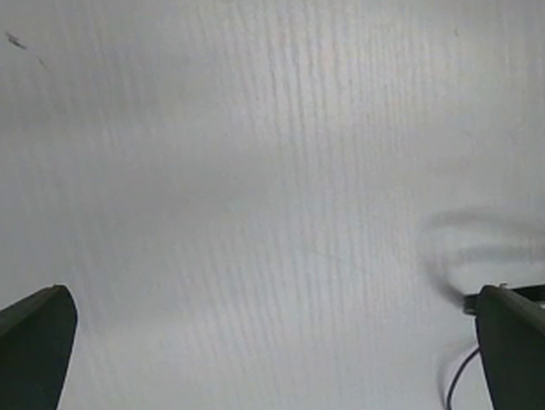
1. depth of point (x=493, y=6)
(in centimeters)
27.6 centimeters from the camera.
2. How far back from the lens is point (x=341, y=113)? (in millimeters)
It's about 273 millimeters away.
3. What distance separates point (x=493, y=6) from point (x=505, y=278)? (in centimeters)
I get 11.6 centimeters.
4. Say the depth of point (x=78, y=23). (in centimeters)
The camera is 24.6 centimeters from point (x=78, y=23).
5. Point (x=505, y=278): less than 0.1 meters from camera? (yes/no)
no
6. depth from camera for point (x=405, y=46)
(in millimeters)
I'd estimate 273 millimeters.
